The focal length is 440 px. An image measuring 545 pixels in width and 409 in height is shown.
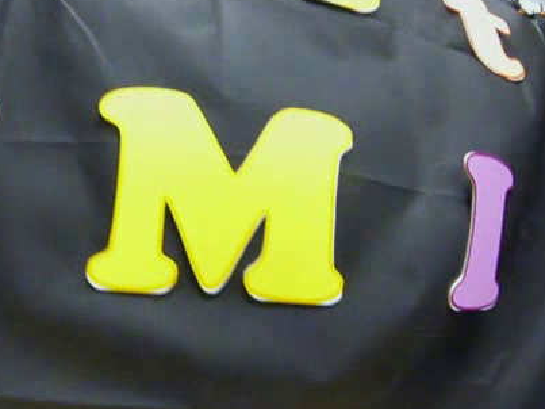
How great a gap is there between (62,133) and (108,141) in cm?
6.1

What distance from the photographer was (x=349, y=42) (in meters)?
0.72

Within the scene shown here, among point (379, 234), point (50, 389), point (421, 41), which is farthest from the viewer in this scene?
point (421, 41)

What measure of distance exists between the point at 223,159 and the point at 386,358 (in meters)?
0.41

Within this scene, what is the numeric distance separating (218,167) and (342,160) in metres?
0.19

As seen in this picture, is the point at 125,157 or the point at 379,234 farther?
the point at 379,234

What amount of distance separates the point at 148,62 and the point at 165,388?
50.0 cm

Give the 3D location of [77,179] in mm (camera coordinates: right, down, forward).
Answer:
(-236, -43, 501)

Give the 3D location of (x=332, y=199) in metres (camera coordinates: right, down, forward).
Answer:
(0.086, -0.011, 0.625)

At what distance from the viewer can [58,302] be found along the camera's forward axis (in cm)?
46.1

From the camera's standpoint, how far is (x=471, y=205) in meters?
0.69

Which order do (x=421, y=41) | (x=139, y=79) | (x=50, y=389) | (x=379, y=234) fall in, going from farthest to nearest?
(x=421, y=41) > (x=379, y=234) > (x=139, y=79) > (x=50, y=389)

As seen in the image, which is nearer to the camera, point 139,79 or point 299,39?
point 139,79

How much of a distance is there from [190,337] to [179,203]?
0.639 ft

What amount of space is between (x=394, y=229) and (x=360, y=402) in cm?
30.1

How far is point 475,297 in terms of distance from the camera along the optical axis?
0.67 meters

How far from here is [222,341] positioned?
0.53 m

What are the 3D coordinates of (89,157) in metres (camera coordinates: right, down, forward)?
(-0.222, -0.074, 0.512)

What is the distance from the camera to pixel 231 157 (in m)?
0.58

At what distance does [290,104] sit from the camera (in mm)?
628

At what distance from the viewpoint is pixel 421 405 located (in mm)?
663

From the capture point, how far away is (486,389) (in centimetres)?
73.1
